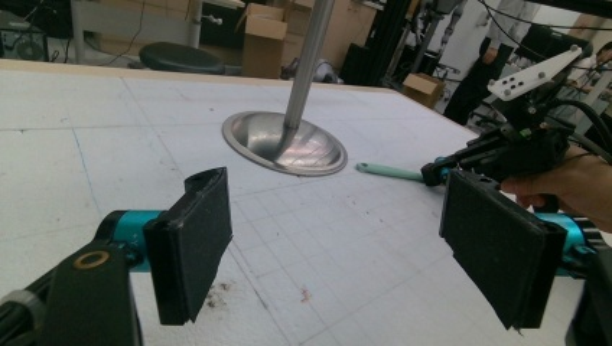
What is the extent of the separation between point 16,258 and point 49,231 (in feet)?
0.07

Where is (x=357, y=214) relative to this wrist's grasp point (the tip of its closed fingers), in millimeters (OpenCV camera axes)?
(37, 30, 171)

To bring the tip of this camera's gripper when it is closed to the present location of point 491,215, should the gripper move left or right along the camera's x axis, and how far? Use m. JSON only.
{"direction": "right", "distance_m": 0.037}

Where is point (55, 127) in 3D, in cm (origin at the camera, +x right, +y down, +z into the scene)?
(-21.4, -3.9, 26.5)

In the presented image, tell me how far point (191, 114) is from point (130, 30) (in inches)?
71.90

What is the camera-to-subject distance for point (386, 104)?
0.64 metres

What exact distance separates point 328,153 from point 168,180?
178 millimetres

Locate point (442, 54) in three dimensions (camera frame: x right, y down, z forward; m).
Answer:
(1.489, -1.302, 3.407)

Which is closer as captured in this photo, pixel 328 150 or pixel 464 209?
pixel 464 209

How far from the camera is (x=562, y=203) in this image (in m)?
0.32

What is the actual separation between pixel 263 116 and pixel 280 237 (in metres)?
0.20

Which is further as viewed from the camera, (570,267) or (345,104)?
(345,104)

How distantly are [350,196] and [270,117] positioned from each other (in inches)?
6.00

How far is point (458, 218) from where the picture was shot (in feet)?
0.31

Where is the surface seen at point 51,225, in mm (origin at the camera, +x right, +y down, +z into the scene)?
(-152, 31, 185)

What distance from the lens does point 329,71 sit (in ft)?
8.49

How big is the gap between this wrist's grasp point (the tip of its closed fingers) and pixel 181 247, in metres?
0.06

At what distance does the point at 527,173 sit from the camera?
1.031 ft

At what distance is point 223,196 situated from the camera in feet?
0.30

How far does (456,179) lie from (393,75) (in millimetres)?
3797

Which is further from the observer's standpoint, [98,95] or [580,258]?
[98,95]

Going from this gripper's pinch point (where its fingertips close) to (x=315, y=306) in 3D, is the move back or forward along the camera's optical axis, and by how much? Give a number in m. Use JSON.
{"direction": "forward", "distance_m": 0.076}

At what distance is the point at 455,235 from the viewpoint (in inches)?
3.75

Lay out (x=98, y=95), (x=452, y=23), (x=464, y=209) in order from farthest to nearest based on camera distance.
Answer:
(x=452, y=23)
(x=98, y=95)
(x=464, y=209)

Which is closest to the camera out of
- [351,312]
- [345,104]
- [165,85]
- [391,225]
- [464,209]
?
[464,209]

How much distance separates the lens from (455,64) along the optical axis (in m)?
3.70

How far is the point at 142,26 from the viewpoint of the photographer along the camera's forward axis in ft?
5.85
